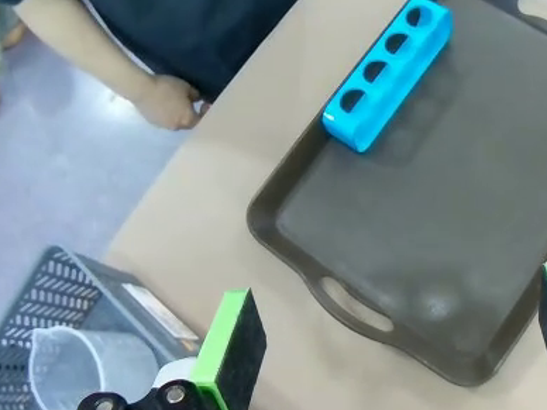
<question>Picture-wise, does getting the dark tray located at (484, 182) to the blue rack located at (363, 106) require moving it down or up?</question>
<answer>Up.</answer>
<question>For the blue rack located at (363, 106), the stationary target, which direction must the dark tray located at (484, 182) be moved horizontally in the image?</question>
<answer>Left.</answer>
